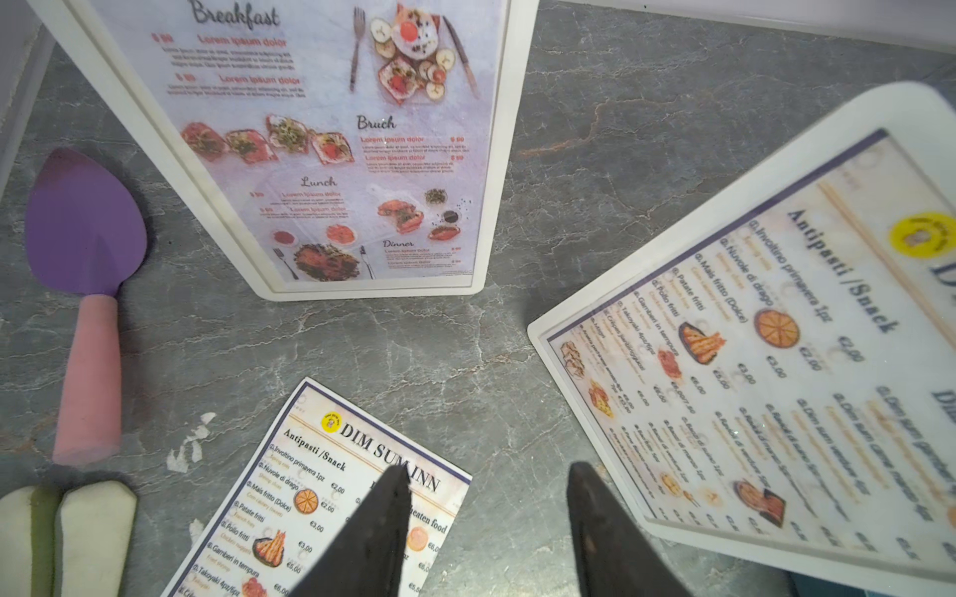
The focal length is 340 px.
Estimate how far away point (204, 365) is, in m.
0.239
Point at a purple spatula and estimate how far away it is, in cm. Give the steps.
Pixel: (84, 220)
Edge pixels: (85, 157), (85, 463)
Apparent size = 463 - 157 = 306 px
Physical size ≈ 20.6 cm
Distance from the camera = focal length · physical size / apparent size = 340 · 20.6 / 306 = 22.9 cm
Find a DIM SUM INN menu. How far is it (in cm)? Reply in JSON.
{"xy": [326, 450], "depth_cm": 23.4}
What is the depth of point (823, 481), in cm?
13.9
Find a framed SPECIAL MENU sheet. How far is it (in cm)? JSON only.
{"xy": [320, 119], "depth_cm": 14.8}
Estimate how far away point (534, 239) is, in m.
0.302
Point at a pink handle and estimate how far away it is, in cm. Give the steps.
Pixel: (91, 405)
Edge pixels: (84, 463), (109, 296)
Apparent size = √((109 - 84)² + (463 - 296)²) = 169 px
Physical size ≈ 10.2 cm
Distance from the camera = focal length · physical size / apparent size = 340 · 10.2 / 169 = 20.5 cm
